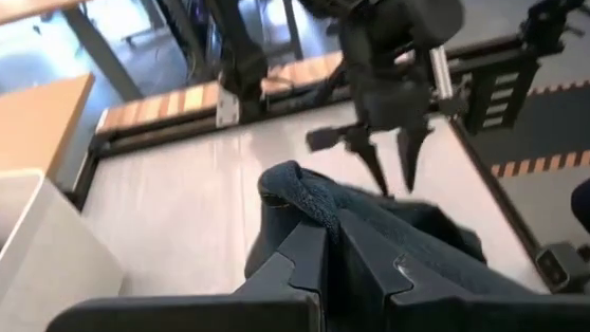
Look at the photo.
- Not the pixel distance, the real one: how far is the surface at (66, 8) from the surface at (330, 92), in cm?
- Estimated: 175.6 cm.
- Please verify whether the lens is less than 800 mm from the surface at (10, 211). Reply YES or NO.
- YES
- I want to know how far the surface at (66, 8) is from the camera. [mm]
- 1774 mm, roughly.
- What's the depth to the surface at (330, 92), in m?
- The depth is 0.748 m.
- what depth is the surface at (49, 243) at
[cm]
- 39.0 cm.
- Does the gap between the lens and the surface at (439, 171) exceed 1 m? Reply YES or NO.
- NO
